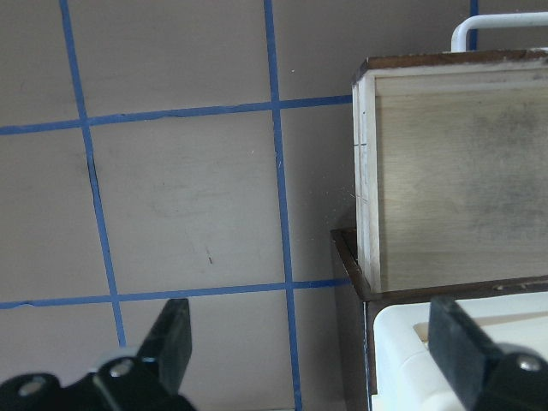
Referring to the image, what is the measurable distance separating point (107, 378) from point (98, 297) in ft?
1.646

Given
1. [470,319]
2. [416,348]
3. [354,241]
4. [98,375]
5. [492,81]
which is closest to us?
[98,375]

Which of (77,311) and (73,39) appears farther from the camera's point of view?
(77,311)

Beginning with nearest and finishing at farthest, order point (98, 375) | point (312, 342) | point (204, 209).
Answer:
1. point (98, 375)
2. point (204, 209)
3. point (312, 342)

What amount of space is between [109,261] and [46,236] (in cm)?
8.7

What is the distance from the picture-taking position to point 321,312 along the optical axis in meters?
0.543

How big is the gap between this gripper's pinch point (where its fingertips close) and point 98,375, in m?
0.084

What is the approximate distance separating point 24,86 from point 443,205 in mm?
504

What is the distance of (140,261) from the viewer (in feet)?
1.744

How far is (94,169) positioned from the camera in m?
0.508

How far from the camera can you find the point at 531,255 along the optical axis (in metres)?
0.389

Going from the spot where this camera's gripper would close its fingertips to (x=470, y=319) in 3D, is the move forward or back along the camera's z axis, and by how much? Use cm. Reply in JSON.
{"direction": "back", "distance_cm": 3.7}

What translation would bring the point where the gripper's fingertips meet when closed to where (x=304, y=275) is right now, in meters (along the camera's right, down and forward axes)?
(0.020, 0.055, 0.373)

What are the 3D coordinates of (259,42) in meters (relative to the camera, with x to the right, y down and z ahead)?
(-0.026, -0.194, 0.476)

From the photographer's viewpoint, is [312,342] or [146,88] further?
[312,342]

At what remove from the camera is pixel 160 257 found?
1.739 feet

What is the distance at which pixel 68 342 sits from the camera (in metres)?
0.557

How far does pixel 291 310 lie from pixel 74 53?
424 millimetres

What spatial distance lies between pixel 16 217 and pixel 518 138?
1.950 feet

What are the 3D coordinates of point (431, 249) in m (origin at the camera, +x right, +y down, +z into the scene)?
(0.147, 0.043, 0.388)

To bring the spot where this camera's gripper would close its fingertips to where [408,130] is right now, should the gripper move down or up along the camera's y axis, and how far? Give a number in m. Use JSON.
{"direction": "up", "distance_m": 0.109}

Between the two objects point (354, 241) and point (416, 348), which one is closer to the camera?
point (416, 348)

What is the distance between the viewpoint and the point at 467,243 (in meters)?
0.387

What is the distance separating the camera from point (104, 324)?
0.551 metres

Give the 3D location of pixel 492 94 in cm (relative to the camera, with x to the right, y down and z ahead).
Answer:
(19.9, -10.4, 37.5)

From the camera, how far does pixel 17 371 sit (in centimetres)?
56.7

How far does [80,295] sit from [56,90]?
270mm
